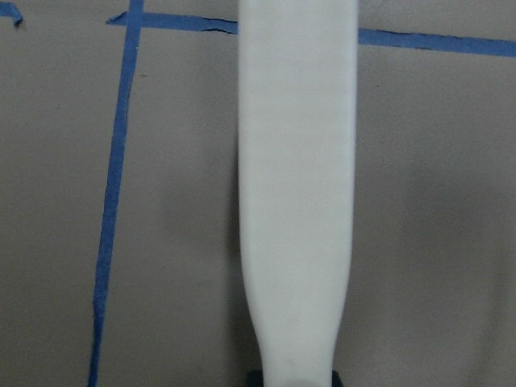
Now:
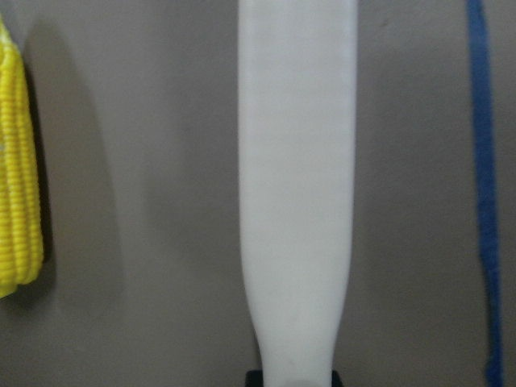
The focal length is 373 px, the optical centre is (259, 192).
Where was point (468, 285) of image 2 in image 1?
[86, 324]
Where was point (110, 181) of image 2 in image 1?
out of view
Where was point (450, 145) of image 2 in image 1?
[89, 213]
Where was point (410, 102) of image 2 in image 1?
[67, 174]
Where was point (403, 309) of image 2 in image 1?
[37, 337]
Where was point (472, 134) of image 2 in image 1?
[105, 207]
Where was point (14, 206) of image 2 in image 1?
out of view
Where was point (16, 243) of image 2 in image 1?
out of view
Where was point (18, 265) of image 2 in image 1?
out of view
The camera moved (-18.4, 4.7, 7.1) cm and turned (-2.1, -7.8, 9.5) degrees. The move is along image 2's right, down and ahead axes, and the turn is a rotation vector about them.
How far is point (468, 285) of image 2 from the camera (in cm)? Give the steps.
In image 1: (86, 324)
Lens distortion: small
Without the rotation = (86, 324) rotated by (2.1, 7.8, -9.5) degrees = (167, 324)
Parallax in x = 167 - 468 = -301 px
Pixels from centre = 167 - 259 = -92 px
Depth = (focal length · move right - pixels from centre · move ahead) / parallax = (373 · (-18.4) - (-92) · 7.1) / (-301) = (-6863.2 - (-653.2)) / (-301) = -6210 / (-301) = 20.6 cm
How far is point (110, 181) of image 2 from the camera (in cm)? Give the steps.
In image 1: out of view, so can't triangulate
Depth ≈ 24.7 cm
